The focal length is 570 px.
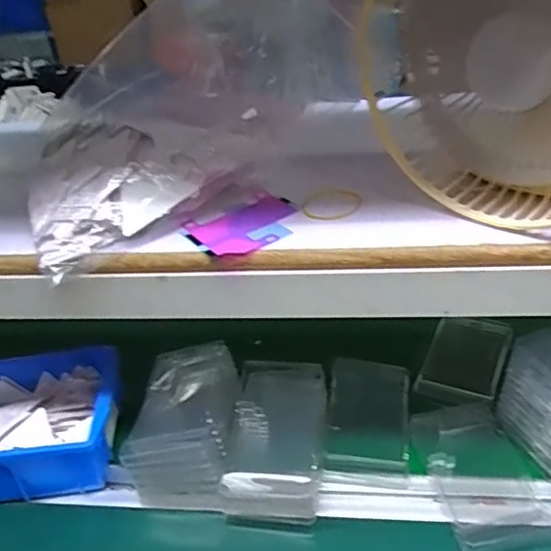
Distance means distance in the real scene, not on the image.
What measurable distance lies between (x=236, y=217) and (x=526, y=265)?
19.8 cm

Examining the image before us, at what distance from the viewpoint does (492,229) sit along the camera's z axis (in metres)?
0.37

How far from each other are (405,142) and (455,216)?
2.50 inches

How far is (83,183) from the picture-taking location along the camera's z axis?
1.292ft

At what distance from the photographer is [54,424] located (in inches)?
20.38

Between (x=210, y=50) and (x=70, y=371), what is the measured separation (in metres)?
0.34

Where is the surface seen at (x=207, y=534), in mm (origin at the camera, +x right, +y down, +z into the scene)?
(-56, 210, 464)

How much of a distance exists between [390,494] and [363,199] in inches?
9.65

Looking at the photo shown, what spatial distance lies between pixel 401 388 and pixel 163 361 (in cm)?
22.8

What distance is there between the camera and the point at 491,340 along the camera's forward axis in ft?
2.02

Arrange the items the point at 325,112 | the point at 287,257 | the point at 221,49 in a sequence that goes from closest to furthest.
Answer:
the point at 287,257 < the point at 325,112 < the point at 221,49

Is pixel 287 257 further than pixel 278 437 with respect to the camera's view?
No

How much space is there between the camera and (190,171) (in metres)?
0.40

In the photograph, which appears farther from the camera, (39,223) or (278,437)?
(278,437)

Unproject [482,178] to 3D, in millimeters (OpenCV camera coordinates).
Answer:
(147, -68, 404)

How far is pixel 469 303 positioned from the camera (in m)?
0.59

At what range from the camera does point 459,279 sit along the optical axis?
59.3 centimetres

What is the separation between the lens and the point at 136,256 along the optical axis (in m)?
0.39

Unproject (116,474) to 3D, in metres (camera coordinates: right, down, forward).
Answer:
(-0.142, 0.179, 0.513)

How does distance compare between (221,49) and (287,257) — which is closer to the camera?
(287,257)

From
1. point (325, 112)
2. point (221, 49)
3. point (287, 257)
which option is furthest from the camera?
point (221, 49)

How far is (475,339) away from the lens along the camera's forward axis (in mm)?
619

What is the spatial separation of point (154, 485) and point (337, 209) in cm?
27.0
